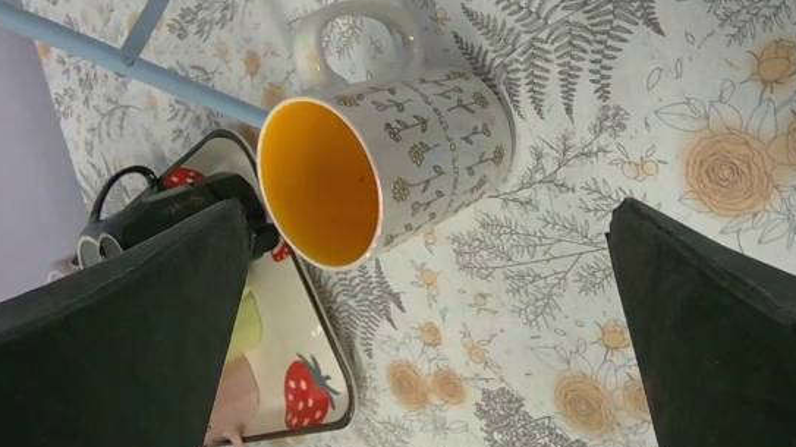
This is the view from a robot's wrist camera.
What displacement of the mug at pixel (384,151), in camera-frame left/right, up/down and forward/back, would make it coincide with the black handle at pixel (142,172)? Give it in centimetres. Use signs: + is right and up and forward. Return JSON.
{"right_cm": -25.3, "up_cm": -2.7, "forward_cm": 31.5}

Is the mug narrow enough for fingers limited to a 9.5 centimetres opening? Return JSON.
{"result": false}

